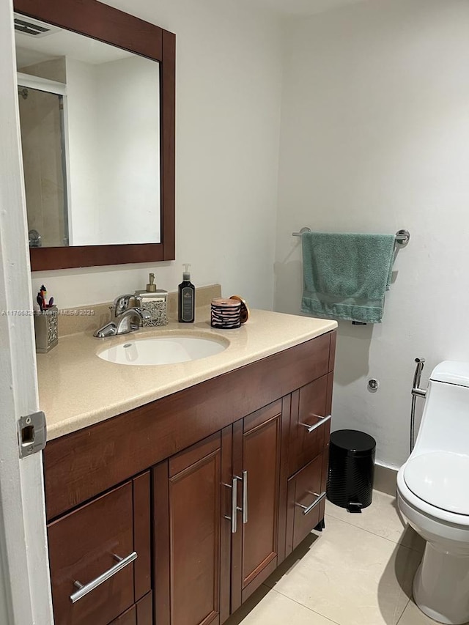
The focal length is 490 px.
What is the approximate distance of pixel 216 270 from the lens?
2107 millimetres

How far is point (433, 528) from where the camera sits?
4.92 ft

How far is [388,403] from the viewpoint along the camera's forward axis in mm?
2270

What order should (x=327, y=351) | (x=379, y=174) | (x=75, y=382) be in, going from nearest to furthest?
1. (x=75, y=382)
2. (x=327, y=351)
3. (x=379, y=174)

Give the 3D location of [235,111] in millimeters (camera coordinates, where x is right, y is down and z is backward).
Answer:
(5, -845, -2084)

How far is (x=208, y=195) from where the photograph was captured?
6.59ft

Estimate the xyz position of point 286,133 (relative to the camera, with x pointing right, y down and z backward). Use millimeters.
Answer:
(251, -857, -2373)

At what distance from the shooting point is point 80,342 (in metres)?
1.48

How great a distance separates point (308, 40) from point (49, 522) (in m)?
2.21

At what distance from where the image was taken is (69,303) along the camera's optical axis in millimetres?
1562

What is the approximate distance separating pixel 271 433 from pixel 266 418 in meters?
0.07

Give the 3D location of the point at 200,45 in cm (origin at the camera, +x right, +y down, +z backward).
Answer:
(-13, -101, -186)

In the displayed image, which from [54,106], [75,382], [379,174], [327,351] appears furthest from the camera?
[379,174]

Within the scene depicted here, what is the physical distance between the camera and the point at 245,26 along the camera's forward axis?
207 centimetres

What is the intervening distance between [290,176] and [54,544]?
75.8 inches

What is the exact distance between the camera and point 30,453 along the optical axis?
732 mm

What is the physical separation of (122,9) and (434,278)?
60.5 inches

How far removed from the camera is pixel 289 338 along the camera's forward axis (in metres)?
1.57

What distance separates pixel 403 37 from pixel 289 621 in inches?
87.5

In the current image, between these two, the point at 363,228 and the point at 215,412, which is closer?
the point at 215,412

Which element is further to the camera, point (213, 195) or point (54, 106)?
point (213, 195)

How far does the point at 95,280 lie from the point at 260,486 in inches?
33.3
